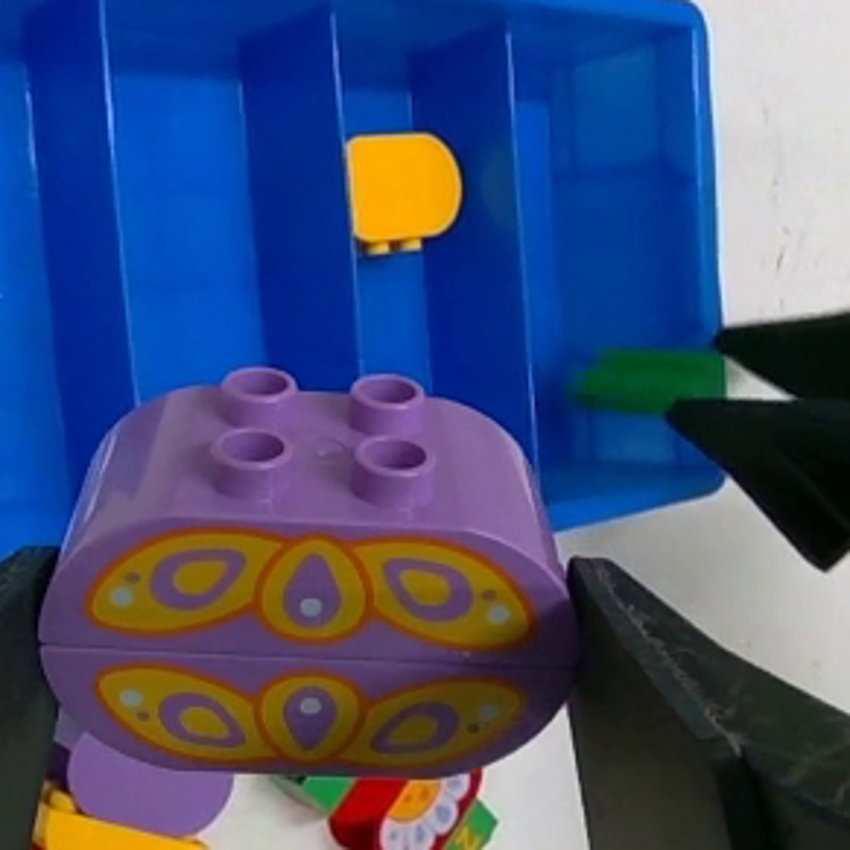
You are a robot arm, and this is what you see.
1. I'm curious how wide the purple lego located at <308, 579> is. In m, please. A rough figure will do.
approx. 0.06 m
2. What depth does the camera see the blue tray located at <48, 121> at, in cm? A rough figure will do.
approx. 37 cm
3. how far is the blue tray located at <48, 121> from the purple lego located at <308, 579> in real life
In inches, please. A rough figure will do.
approx. 11 in
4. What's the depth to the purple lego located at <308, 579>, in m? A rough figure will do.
approx. 0.13 m
